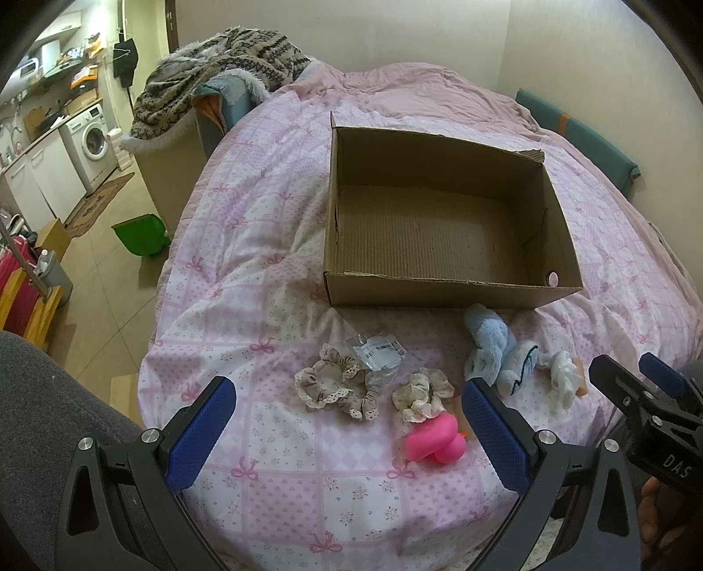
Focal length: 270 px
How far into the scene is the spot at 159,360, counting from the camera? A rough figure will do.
23 cm

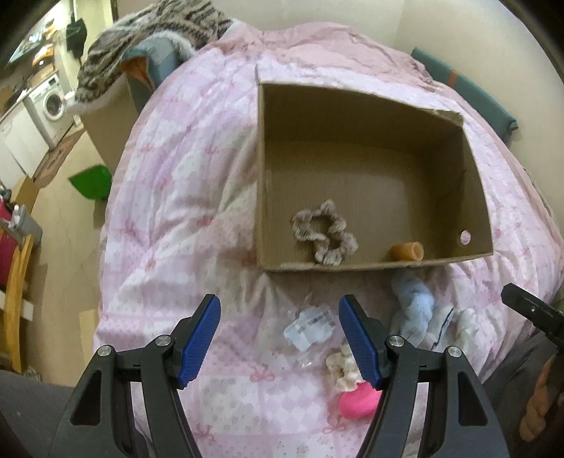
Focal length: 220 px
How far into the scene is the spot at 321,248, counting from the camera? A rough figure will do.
25 cm

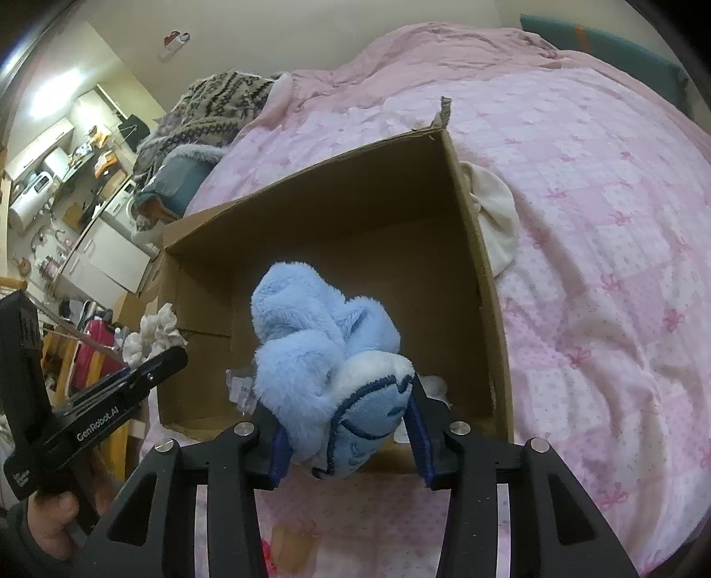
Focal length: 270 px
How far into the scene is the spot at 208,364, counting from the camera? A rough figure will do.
27 cm

